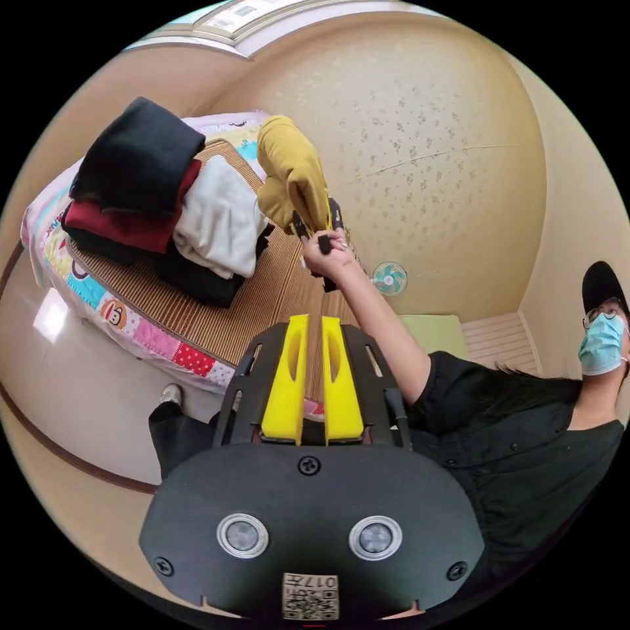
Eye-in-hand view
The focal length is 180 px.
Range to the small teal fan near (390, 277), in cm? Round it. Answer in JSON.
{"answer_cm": 167}

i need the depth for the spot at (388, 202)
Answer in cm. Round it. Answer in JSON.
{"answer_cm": 130}

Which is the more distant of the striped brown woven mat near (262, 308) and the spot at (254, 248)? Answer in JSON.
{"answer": "striped brown woven mat near (262, 308)"}

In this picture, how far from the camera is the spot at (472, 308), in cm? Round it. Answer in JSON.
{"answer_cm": 211}

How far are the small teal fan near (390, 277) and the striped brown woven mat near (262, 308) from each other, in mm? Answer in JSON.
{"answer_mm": 1413}

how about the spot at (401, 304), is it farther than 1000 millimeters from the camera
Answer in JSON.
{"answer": true}

